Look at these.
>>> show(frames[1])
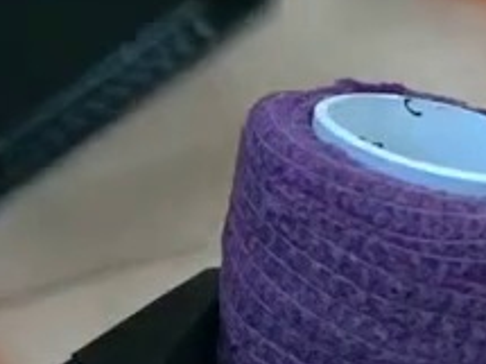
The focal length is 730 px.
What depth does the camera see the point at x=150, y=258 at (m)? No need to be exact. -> 0.25 m.
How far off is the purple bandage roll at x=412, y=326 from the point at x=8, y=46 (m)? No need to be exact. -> 0.19 m.
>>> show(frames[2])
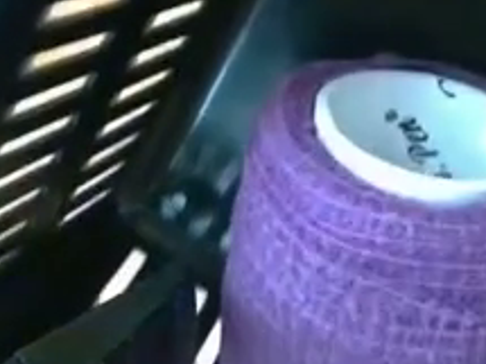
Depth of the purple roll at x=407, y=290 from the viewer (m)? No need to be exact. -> 0.08 m.
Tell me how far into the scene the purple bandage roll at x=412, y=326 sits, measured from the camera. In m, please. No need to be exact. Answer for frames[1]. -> 0.07 m.
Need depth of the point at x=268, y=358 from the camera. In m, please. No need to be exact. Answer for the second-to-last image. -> 0.08 m.
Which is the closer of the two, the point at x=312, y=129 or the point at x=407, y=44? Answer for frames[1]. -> The point at x=312, y=129.
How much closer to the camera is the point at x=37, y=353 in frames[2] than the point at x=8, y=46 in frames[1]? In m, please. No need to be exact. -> 0.16 m.
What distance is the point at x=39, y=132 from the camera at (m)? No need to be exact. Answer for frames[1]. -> 0.23 m.
